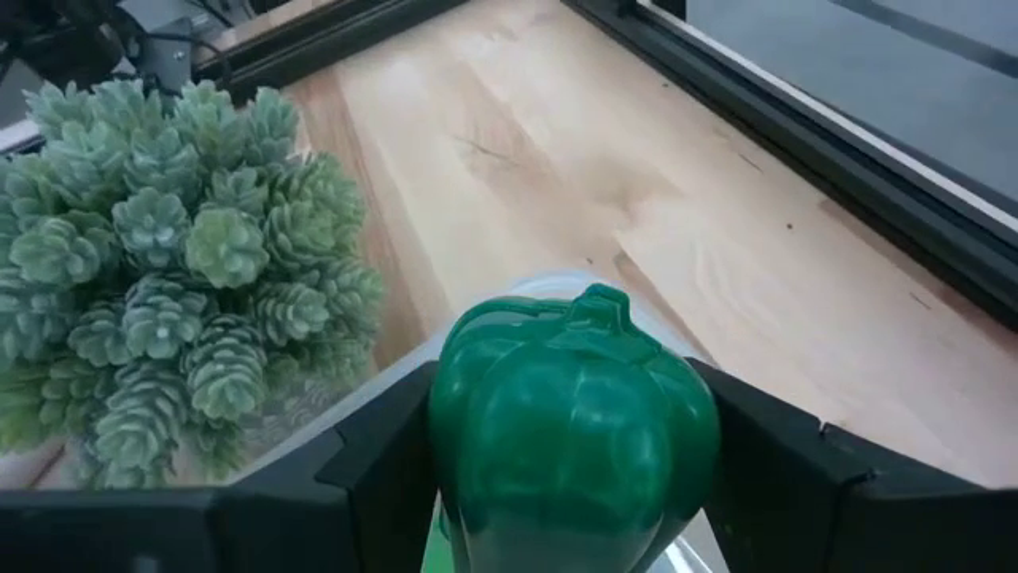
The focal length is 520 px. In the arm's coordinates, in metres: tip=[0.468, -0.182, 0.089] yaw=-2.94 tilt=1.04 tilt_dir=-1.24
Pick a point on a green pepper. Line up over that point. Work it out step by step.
Green pepper: pixel (568, 417)
Where the gripper would land: (560, 377)
Gap right in the image ≈ 0.004 m
Gap up in the image ≈ -0.023 m
Image right, in the arm's axes = (cos(yaw), sin(yaw)) = (cos(-2.94), sin(-2.94)) = (-0.980, -0.200)
Image up, in the arm's axes = (-sin(yaw), cos(yaw)) = (0.200, -0.980)
Move = gap right × image right + gap up × image up = 0.004 × (-0.980, -0.200) + (-0.023) × (0.200, -0.980) = (-0.009, 0.022) m
New position = tip + move = (0.468, -0.182) + (-0.009, 0.022) = (0.459, -0.160) m
Length of the move = √((-0.009)² + 0.022²) = 0.024 m
Lined up to begin with (within 0.02 m)? 0.024 ≥ 0.02, so no
